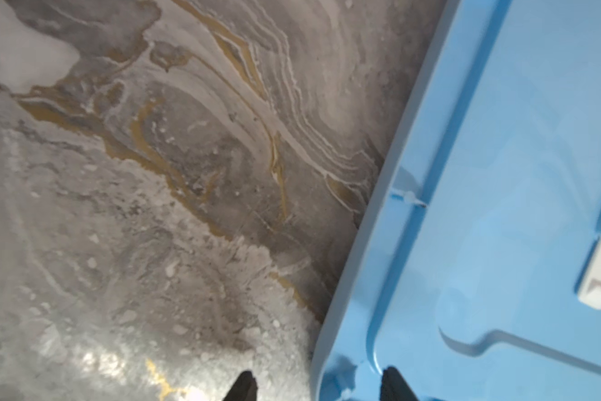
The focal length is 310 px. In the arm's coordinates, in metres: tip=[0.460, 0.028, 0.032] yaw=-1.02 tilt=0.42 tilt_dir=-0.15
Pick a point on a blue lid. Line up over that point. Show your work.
Blue lid: at (552, 276)
Where the gripper would land: (306, 366)
Error right in the picture ≈ 0.110 m
Error up in the picture ≈ 0.019 m
Picture right, in the arm's axes = (cos(yaw), sin(yaw)) = (cos(-1.02), sin(-1.02)) = (0.523, -0.852)
Picture up, in the arm's axes = (-sin(yaw), cos(yaw)) = (0.852, 0.523)
Move = error right × picture right + error up × picture up = 0.110 × (0.523, -0.852) + 0.019 × (0.852, 0.523) = (0.074, -0.084) m
Goal = tip + move = (0.460, 0.028) + (0.074, -0.084) = (0.534, -0.056) m
Length of the move = √(0.074² + (-0.084)²) = 0.112 m
Lined up before the move (within 0.02 m)? 0.112 ≥ 0.02, so no
